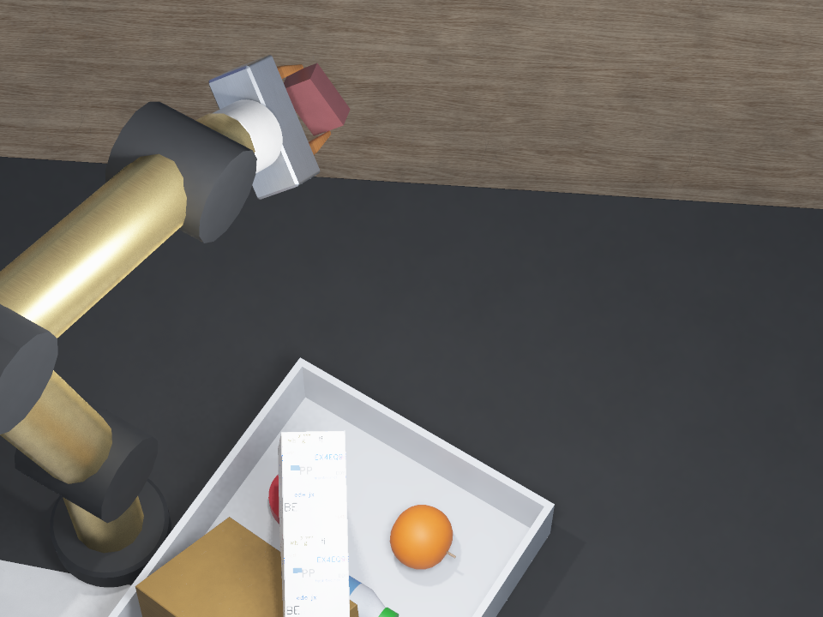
<question>For a 0.074 m opening, is the block seen at (316, 99) narrow enough? (yes/no)</question>
<answer>yes</answer>
<question>Give an estimate of the overall length of the block seen at (316, 99).</question>
<answer>approximately 0.07 m</answer>
